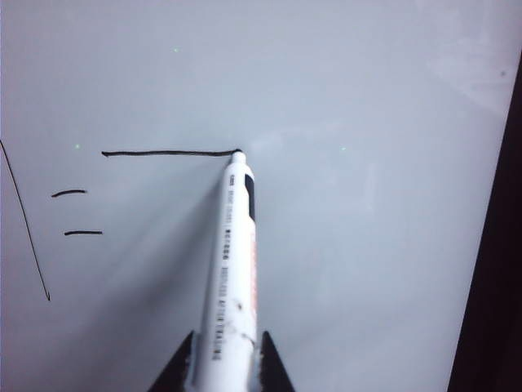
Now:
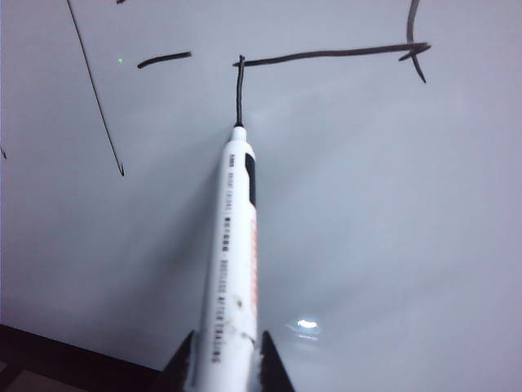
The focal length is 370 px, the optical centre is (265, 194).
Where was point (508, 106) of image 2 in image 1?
[298, 293]
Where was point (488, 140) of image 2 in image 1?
[291, 311]
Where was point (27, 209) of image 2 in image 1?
out of view
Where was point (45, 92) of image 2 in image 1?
out of view
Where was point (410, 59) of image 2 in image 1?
hidden
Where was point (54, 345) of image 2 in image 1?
out of view
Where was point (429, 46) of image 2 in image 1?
hidden
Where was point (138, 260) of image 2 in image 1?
[54, 369]
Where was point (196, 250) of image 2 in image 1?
[103, 365]
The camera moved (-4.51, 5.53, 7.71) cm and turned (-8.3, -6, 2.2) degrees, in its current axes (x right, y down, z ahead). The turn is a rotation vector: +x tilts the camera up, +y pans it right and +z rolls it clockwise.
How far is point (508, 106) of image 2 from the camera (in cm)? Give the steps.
Match in image 1: (298, 293)
Lens distortion: small
With the camera's turn undone = (298, 293) rotated by (8.3, 6, -2.2) degrees = (339, 236)
Parallax in x = 339 - 508 = -169 px
Pixels from centre = 339 - 265 = 74 px
Depth = (focal length · move right - pixels from centre · move ahead) / parallax = (370 · (-4.51) - 74 · 7.71) / (-169) = (-1668.7 - 570.54) / (-169) = -2239.24 / (-169) = 13.2 cm
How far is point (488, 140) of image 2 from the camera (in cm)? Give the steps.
Match in image 1: (291, 311)
Lens distortion: small
With the camera's turn undone = (291, 311) rotated by (8.3, 6, -2.2) degrees = (332, 254)
Parallax in x = 332 - 488 = -156 px
Pixels from centre = 332 - 265 = 67 px
Depth = (focal length · move right - pixels from centre · move ahead) / parallax = (370 · (-4.51) - 67 · 7.71) / (-156) = (-1668.7 - 516.57) / (-156) = -2185.27 / (-156) = 14.0 cm
